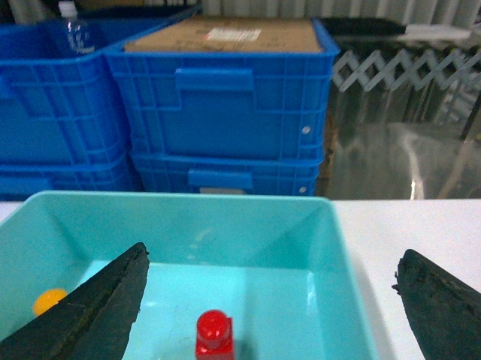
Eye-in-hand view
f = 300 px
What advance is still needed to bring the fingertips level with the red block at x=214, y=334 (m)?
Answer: 0.068
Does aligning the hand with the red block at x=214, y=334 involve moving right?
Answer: no
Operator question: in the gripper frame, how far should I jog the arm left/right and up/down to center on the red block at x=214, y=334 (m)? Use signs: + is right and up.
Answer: (-0.035, -0.148)
